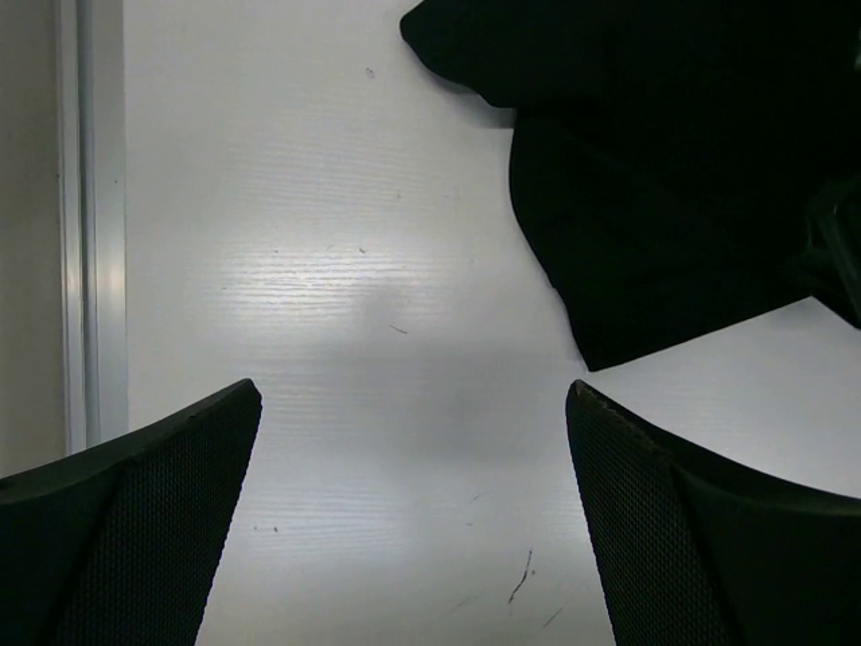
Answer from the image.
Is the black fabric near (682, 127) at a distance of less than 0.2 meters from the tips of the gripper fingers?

No.

